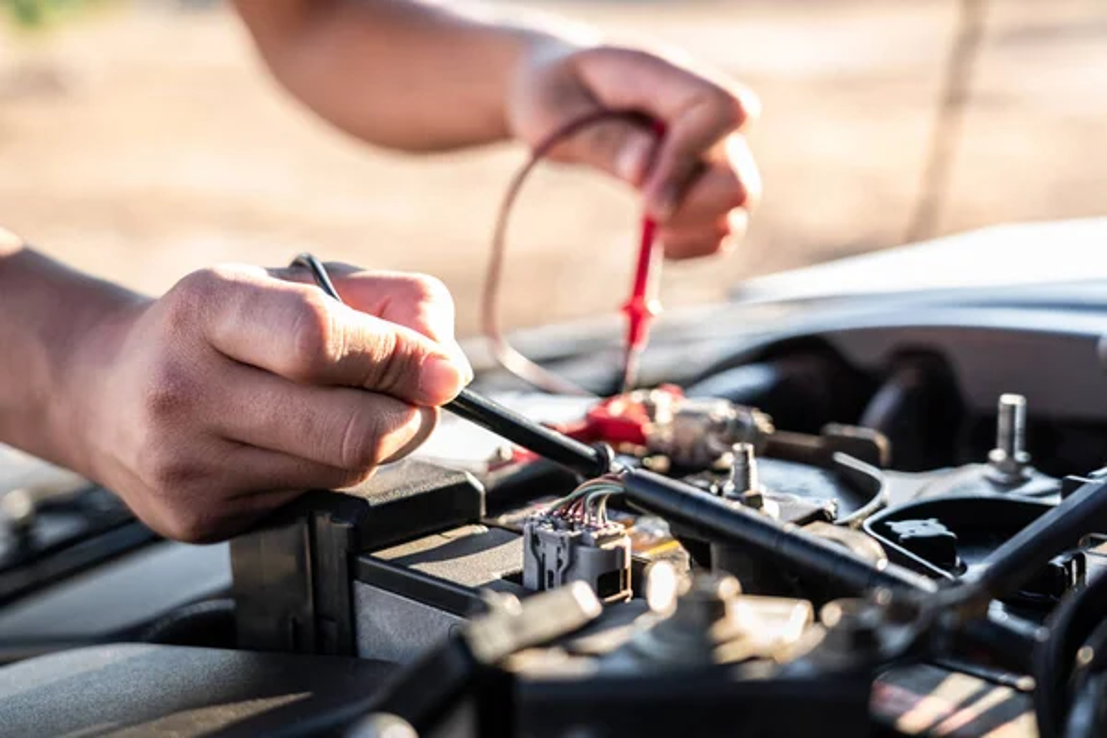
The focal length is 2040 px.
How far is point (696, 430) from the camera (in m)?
0.740
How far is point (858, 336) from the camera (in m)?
0.922
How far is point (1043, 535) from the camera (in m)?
0.592
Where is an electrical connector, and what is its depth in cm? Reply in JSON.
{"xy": [576, 556], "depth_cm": 60.6}
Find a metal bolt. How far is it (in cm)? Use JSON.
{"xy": [1010, 441], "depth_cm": 73.0}
